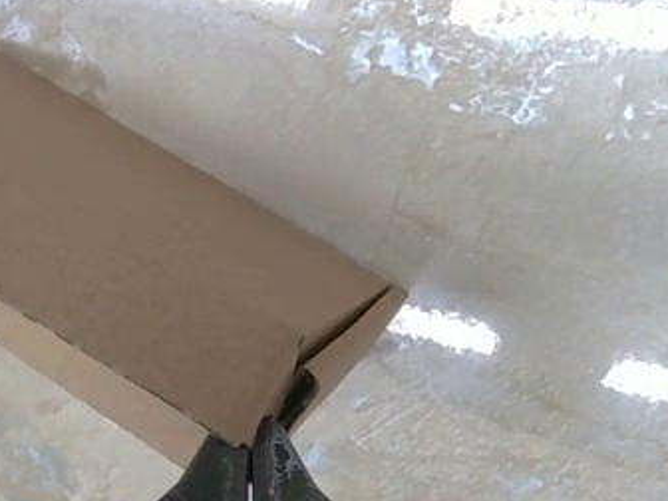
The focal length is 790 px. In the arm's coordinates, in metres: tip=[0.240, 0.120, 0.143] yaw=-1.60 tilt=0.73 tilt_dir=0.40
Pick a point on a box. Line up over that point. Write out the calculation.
Box: at (177, 307)
Going straight down, the gripper lands at: (377, 323)
Gap right in the picture ≈ -0.017 m
Gap up in the picture ≈ 0.023 m
Picture right, in the arm's axes = (cos(yaw), sin(yaw)) = (cos(-1.60), sin(-1.60)) = (-0.029, -1.000)
Picture up, in the arm's axes = (-sin(yaw), cos(yaw)) = (1.000, -0.029)
Move = gap right × picture right + gap up × picture up = -0.017 × (-0.029, -1.000) + 0.023 × (1.000, -0.029) = (0.023, 0.016) m
Goal = tip + move = (0.240, 0.120) + (0.023, 0.016) = (0.263, 0.136) m
Length of the move = √(0.023² + 0.016²) = 0.028 m
Lined up to begin with (within 0.02 m)? 0.028 ≥ 0.02, so no
